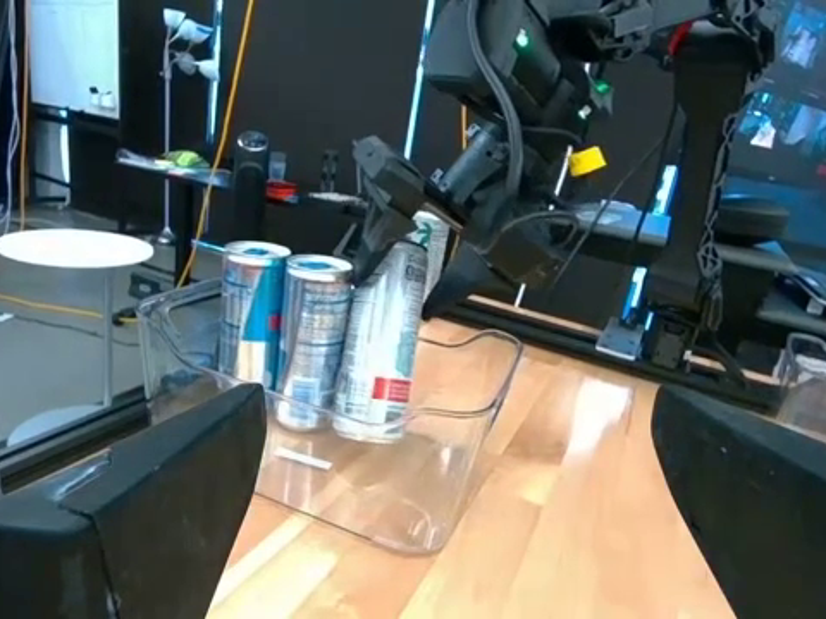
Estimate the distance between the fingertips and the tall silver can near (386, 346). 27.5 centimetres.
